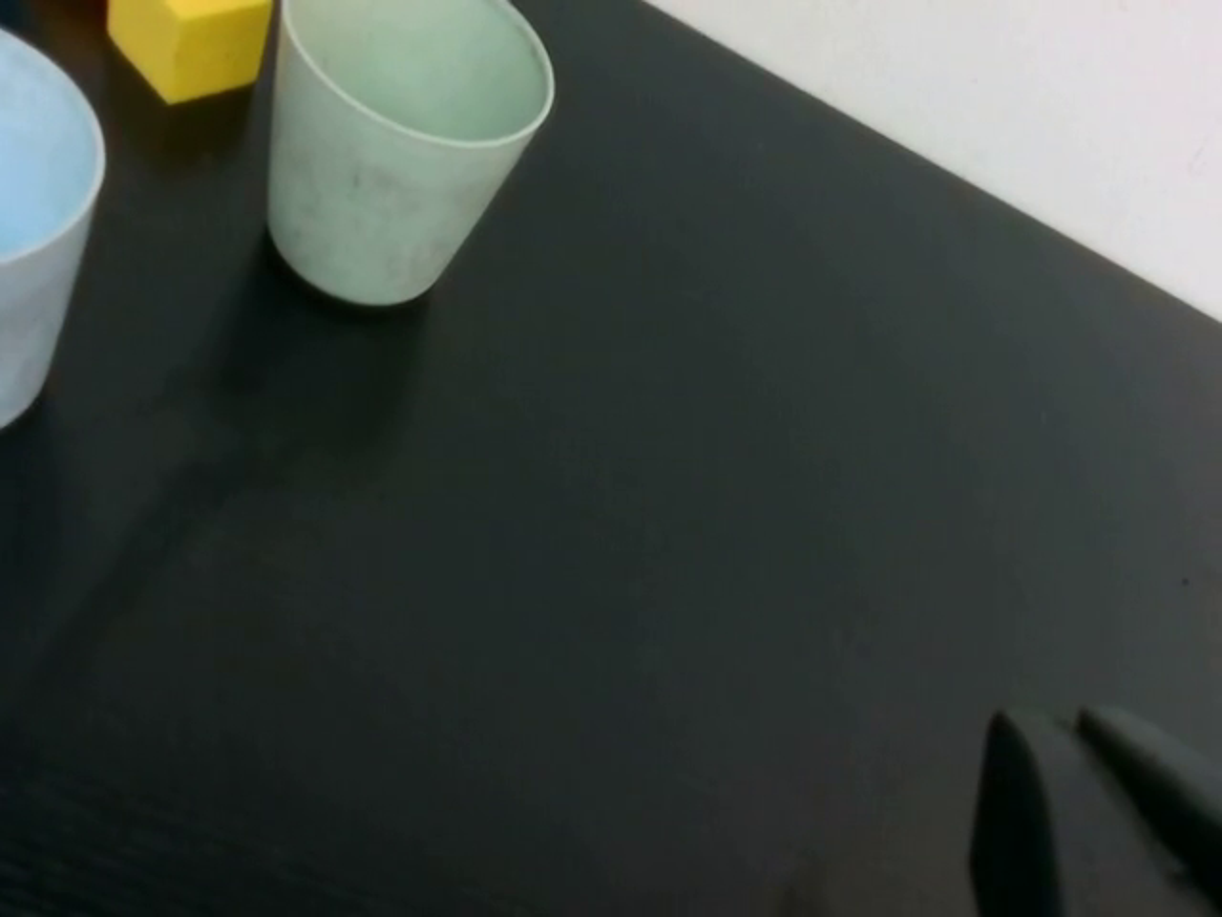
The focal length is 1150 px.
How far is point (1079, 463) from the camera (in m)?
0.51
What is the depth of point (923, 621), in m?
0.42
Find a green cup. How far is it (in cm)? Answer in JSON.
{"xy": [401, 144], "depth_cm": 31.7}
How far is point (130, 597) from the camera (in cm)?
30.0
